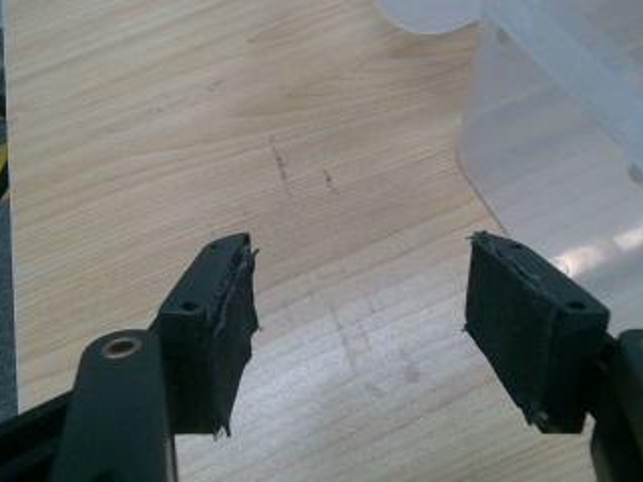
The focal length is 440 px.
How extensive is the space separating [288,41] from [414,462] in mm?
239

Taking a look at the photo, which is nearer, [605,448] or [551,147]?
[605,448]

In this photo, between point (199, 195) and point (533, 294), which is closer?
point (533, 294)

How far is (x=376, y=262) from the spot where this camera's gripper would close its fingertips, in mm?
89

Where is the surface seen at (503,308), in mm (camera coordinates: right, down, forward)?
(37, 14, 88)

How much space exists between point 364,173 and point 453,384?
0.107 m

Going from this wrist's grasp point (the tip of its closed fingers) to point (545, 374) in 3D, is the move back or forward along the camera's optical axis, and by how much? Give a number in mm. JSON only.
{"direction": "back", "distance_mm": 37}

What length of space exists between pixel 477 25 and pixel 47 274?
0.274m

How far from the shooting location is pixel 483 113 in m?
0.175

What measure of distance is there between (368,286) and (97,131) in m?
0.188

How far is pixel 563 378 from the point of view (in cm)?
7.4

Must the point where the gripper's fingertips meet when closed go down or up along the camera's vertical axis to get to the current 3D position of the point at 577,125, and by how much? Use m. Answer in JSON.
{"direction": "up", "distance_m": 0.036}

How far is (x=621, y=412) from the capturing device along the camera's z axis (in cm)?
6.5

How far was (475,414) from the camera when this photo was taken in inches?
6.59

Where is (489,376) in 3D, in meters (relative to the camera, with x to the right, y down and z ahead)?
(0.066, 0.053, 0.173)

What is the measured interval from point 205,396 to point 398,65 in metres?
0.224

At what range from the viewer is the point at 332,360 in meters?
0.183

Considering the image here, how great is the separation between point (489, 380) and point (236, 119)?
0.185 m

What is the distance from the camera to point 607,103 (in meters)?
0.105

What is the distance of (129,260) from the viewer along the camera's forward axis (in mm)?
217

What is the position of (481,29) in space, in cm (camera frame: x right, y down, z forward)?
(5.6, -7.5, 15.3)

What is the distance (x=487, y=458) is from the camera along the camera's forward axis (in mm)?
161

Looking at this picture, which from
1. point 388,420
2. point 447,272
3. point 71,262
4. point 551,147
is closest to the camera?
point 551,147

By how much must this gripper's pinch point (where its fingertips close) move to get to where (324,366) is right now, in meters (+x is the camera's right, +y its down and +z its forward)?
(-0.007, 0.051, 0.071)

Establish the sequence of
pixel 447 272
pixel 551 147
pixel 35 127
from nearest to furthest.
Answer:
pixel 551 147, pixel 447 272, pixel 35 127

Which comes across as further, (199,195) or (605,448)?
(199,195)

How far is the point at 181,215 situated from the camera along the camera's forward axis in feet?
0.736
